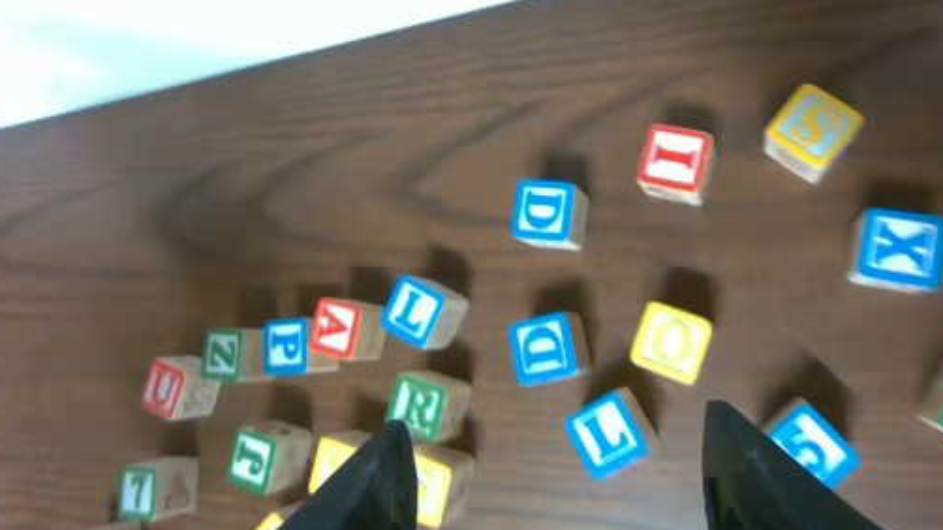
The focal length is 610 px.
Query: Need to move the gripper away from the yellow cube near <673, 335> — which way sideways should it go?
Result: left
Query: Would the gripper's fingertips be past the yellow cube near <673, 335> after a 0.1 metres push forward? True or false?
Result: false
